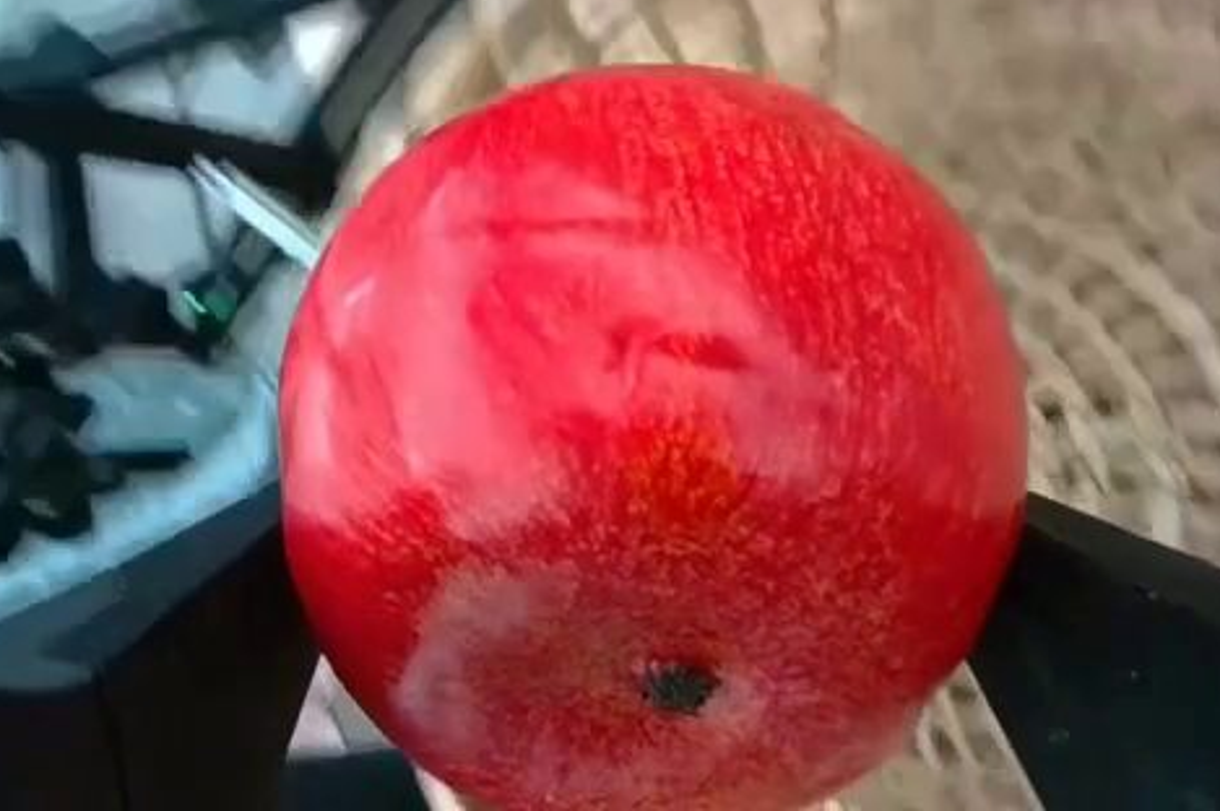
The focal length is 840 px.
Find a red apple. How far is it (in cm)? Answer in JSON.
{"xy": [646, 419], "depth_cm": 6.6}
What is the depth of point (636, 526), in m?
0.07
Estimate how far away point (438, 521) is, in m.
0.07
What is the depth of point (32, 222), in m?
0.71
